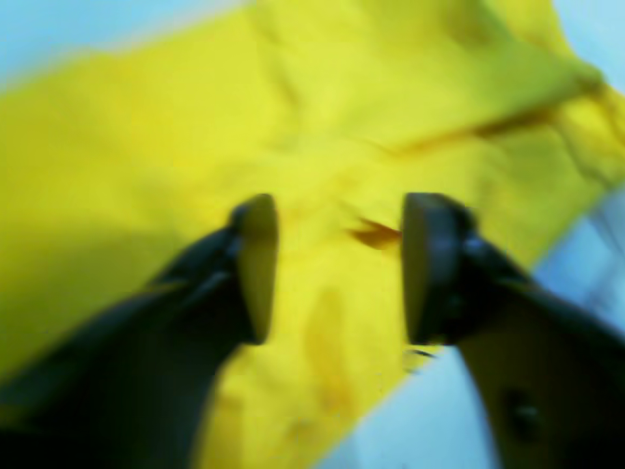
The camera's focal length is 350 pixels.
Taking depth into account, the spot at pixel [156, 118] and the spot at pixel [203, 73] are 3.1 centimeters apart.
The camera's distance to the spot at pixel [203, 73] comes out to 17.6 centimeters.
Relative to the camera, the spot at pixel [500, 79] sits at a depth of 19.3 centimeters.
